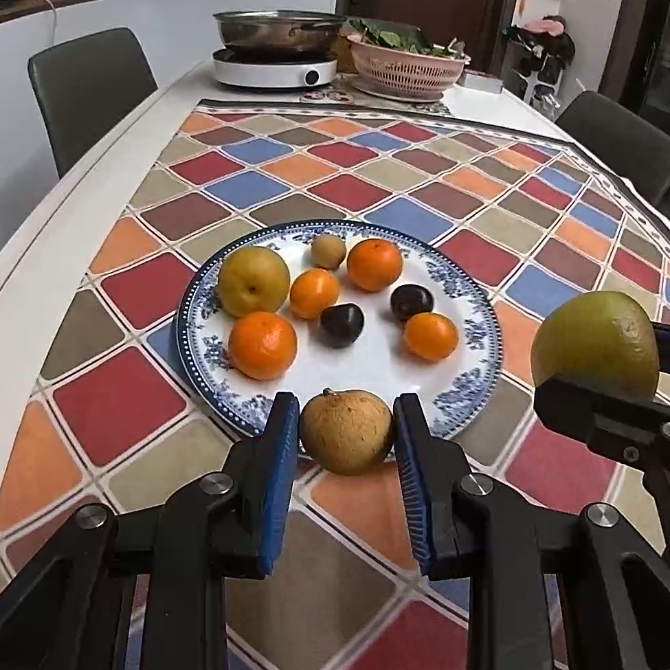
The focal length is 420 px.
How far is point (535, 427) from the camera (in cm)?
24.1
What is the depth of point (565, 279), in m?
0.366
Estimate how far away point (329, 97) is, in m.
0.721
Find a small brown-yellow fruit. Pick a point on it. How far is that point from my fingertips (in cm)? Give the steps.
Where the fingertips would meet: at (345, 408), depth ≈ 13.1 cm
Small brown-yellow fruit: at (348, 425), depth ≈ 10.6 cm
Ahead = object depth - fingertip depth = 10.6 - 13.1 = -2.5 cm
Right of the fingertips ≈ 0.1 cm
Down from the fingertips ≈ -0.2 cm
Distance = √(ahead² + right² + down²) = √((-2.5)² + 0.1² + (-0.2)²) = 2.5 cm
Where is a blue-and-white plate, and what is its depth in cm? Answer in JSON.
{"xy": [455, 388], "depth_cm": 24.8}
